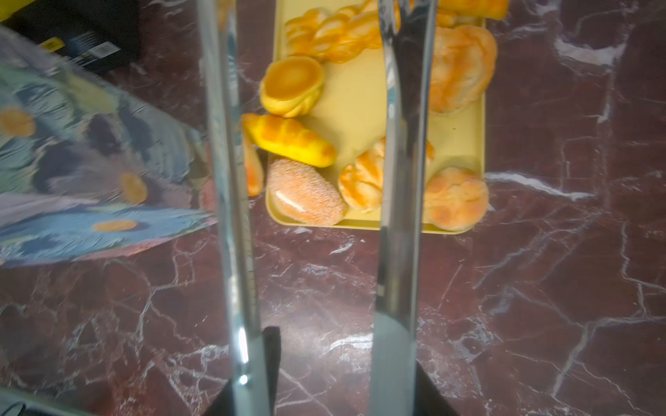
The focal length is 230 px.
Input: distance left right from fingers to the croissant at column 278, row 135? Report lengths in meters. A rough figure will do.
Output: left: 0.06 meters
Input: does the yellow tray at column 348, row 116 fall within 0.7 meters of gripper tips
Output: yes
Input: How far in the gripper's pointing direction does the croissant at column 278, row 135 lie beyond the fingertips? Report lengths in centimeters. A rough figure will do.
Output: 22 centimeters
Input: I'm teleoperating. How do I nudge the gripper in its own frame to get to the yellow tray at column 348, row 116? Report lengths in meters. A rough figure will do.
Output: right: 0.03 meters; up: 0.05 meters; forward: 0.27 meters
